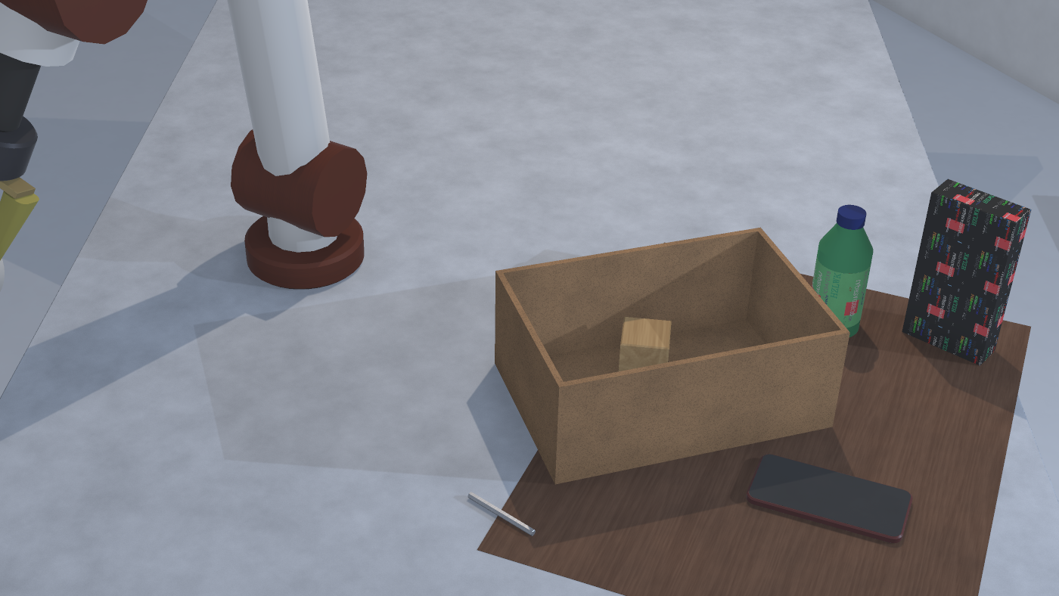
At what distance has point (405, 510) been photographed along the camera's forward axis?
1.357m

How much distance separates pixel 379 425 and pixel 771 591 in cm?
42.9

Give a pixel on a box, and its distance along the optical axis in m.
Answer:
[964,270], 1.518 m

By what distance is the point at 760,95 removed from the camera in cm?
207.8

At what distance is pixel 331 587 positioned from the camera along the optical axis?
1274 millimetres

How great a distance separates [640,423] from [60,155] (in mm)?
2764

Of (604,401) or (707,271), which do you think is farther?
(707,271)

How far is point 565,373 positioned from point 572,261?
12.3cm

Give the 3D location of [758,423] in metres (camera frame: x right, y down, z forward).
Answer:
(0.228, 0.125, 1.432)

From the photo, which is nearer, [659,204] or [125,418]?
[125,418]

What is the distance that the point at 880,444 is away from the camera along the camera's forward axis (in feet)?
4.755

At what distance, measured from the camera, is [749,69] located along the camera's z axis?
214.9 cm

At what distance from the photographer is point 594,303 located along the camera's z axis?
1.534 m

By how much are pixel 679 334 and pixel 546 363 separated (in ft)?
0.930

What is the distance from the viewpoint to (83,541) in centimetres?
131.4

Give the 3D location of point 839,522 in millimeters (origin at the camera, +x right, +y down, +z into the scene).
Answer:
(290, 210, 1344)

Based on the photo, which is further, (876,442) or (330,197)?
(330,197)

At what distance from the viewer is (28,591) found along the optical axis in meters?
1.262
